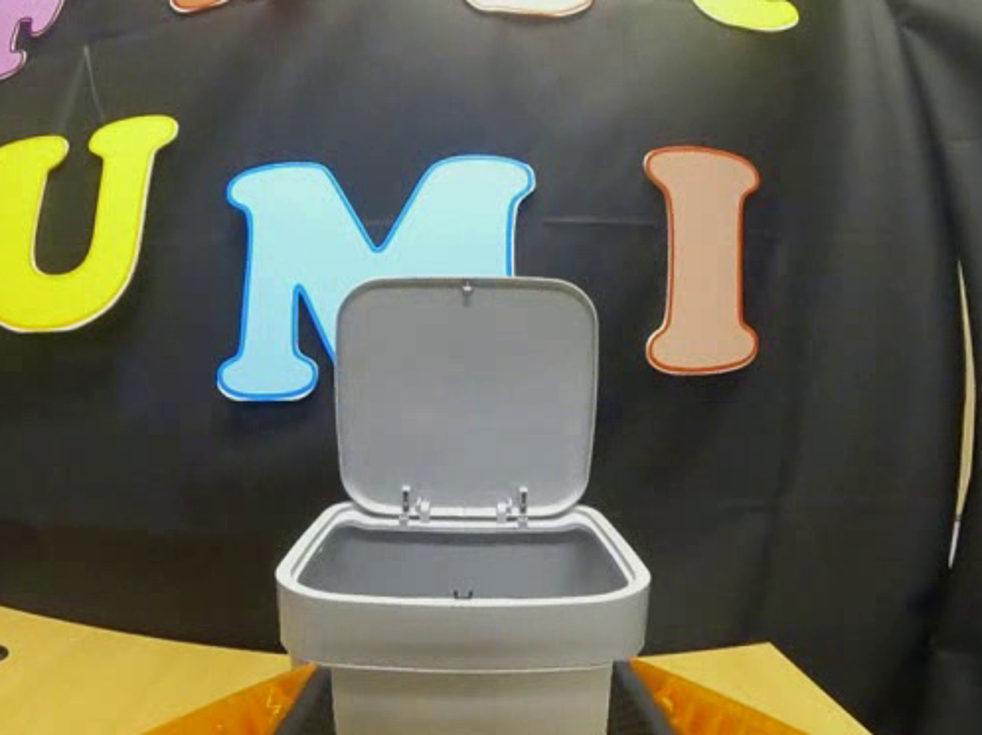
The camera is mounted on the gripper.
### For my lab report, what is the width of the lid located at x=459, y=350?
19.0cm

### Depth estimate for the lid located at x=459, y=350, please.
44.8cm

